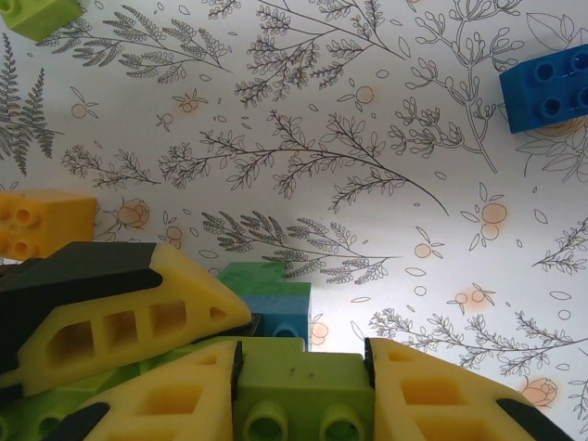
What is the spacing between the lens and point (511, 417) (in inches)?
2.24

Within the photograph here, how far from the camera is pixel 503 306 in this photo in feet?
0.651

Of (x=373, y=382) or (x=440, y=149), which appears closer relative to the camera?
(x=373, y=382)

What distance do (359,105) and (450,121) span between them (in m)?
0.048

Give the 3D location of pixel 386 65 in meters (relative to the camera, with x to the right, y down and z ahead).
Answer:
(0.048, -0.081, 0.188)

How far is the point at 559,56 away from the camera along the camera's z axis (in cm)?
16.3

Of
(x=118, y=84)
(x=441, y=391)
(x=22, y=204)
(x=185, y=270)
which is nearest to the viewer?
(x=441, y=391)

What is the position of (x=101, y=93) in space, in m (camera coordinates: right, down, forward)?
(-0.108, -0.071, 0.203)

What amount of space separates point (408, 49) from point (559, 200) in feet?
0.370

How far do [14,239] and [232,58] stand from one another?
0.143 m

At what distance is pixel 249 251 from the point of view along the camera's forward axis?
0.678 ft

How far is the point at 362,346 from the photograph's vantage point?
0.084 m

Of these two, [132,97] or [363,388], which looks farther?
[132,97]

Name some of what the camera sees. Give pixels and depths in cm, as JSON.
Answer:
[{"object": "lime-green brick", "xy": [303, 384], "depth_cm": 7.7}, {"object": "blue brick", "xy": [549, 86], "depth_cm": 16.5}, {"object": "orange brick", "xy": [34, 221], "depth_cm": 17.2}]

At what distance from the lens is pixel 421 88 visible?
0.188 m

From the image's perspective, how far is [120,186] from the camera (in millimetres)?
208

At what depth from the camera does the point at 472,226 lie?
0.195m

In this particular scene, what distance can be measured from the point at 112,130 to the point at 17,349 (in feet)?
0.501
